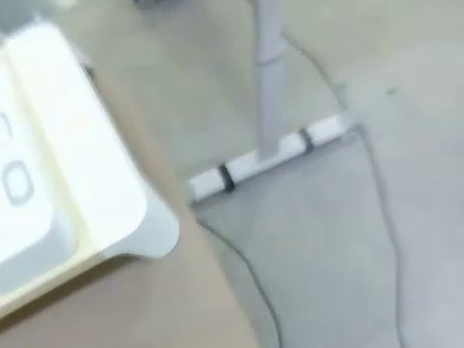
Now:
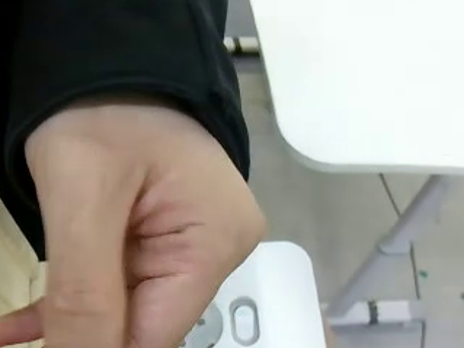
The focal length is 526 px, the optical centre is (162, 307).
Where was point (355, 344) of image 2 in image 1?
[307, 175]
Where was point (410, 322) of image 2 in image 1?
[347, 133]
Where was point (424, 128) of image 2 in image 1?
out of view
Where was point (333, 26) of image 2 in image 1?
out of view
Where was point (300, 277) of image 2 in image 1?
[47, 46]
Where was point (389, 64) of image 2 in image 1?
out of view
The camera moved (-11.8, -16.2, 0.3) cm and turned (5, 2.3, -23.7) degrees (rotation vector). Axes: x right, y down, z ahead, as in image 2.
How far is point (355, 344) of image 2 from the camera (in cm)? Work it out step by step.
Same point in image 1: (307, 175)
Lens distortion: too large to triangulate
Estimated depth: about 132.1 cm
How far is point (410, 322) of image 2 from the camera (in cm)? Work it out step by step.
Same point in image 1: (347, 133)
Lens distortion: too large to triangulate
Estimated depth: about 133.3 cm
